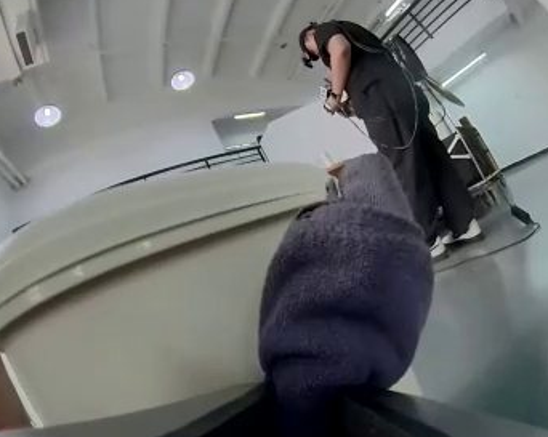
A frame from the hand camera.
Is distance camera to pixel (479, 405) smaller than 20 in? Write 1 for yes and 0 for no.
1

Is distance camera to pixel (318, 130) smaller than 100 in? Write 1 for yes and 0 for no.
0

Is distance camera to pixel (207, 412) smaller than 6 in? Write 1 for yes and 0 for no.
1

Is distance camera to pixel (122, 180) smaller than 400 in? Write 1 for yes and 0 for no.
1

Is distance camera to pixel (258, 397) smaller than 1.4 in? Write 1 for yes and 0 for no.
0

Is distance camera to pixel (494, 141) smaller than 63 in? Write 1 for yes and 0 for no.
0

